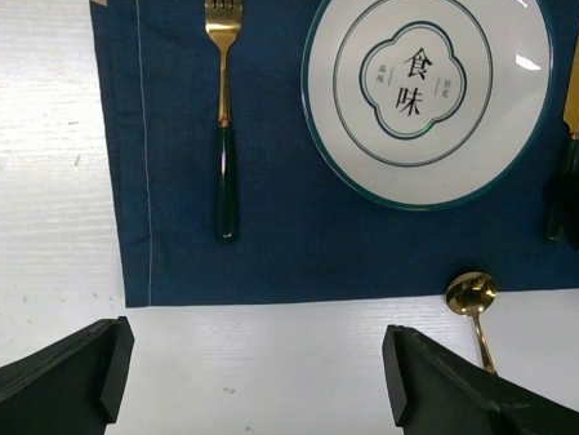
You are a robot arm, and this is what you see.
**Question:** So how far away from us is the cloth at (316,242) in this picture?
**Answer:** 15.2 inches

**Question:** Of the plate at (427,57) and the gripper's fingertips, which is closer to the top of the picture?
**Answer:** the plate at (427,57)

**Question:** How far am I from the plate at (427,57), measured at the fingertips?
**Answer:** 11.3 inches

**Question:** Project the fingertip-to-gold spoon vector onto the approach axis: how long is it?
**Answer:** 6.6 inches

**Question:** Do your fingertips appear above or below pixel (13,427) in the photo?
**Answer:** above

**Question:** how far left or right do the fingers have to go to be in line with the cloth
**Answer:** 1.4 inches to the right

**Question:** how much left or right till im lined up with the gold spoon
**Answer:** 6.4 inches to the right

